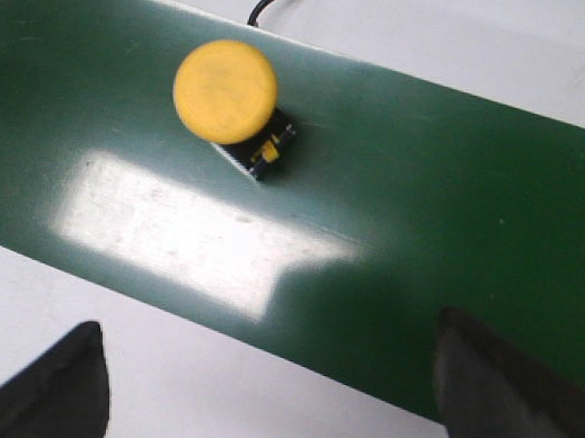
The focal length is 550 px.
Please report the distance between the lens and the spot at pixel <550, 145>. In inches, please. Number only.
10.3

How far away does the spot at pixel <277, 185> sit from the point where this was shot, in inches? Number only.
10.5

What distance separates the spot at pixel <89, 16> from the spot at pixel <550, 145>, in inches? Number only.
9.2

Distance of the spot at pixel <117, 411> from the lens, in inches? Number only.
13.0

